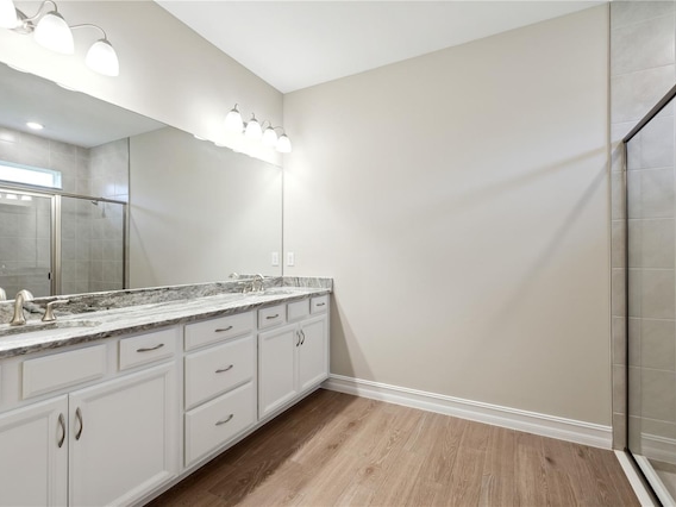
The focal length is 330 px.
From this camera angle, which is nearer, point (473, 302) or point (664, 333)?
point (664, 333)

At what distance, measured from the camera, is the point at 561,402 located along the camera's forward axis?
2060 mm

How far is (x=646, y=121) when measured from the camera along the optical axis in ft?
5.40

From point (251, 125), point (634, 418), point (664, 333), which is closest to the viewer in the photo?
point (664, 333)

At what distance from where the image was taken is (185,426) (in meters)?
1.63

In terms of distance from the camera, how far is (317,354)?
8.77 ft

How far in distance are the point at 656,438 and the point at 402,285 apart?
1.61 metres

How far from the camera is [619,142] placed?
75.1 inches

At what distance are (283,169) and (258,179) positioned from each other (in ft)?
0.98

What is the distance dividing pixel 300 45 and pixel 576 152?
2.04 m

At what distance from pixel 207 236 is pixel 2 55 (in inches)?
51.9

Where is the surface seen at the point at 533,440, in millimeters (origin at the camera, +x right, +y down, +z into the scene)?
(1247, 1191, 2038)

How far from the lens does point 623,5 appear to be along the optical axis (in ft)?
6.15

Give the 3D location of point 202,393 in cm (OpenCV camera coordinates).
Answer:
(-69, 72, 172)

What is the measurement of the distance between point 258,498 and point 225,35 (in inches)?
112

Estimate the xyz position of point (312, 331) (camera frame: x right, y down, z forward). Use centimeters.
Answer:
(-20, 62, 261)

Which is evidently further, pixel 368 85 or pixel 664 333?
pixel 368 85

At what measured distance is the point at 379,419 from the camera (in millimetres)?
2342

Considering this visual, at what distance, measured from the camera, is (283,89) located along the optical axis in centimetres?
306

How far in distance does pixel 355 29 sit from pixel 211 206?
1.62 metres

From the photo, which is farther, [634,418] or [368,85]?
[368,85]

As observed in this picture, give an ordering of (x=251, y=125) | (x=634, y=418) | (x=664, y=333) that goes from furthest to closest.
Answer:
(x=251, y=125), (x=634, y=418), (x=664, y=333)

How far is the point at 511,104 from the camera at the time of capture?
2.20 metres
